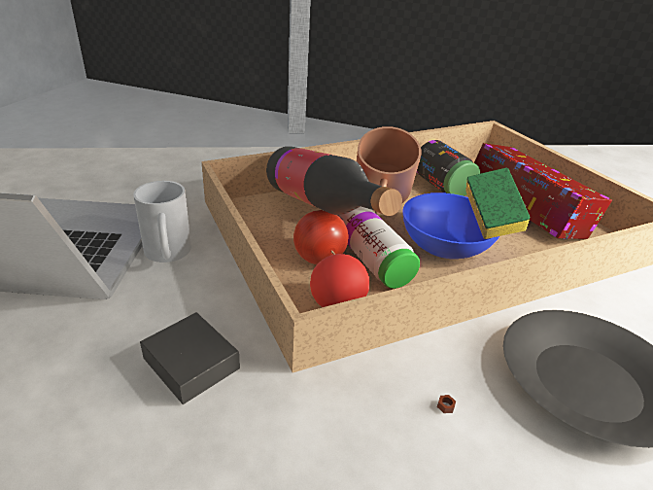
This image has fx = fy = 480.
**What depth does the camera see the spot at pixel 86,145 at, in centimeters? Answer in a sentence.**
The spot at pixel 86,145 has a depth from the camera of 259.3 centimeters.

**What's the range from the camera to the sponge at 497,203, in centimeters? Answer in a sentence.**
The camera depth at the sponge at 497,203 is 66.3 centimeters.

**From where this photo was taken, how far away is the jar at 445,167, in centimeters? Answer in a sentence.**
From the lens, the jar at 445,167 is about 84.1 centimeters away.

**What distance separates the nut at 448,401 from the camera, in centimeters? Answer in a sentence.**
The nut at 448,401 lies at roughly 50.5 centimeters from the camera.

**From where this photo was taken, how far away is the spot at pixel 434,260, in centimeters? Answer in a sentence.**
The spot at pixel 434,260 appears at a camera distance of 71.2 centimeters.

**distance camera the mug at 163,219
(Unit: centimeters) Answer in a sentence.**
Measured from the camera, the mug at 163,219 is 61.1 centimeters away.

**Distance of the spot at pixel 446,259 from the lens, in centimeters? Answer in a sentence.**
Relative to the camera, the spot at pixel 446,259 sits at a depth of 71.6 centimeters.

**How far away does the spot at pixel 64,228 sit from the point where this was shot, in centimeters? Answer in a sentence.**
From the viewpoint of this photo, the spot at pixel 64,228 is 69.9 centimeters away.

